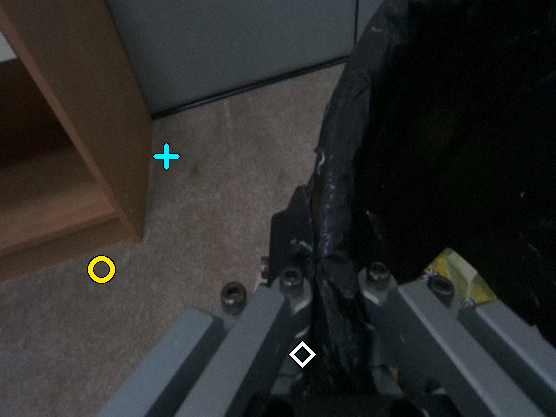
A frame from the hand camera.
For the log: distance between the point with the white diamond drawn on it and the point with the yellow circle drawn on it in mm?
495

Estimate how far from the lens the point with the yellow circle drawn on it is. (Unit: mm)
482

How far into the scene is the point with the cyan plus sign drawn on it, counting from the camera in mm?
625

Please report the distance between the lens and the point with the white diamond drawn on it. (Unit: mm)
102

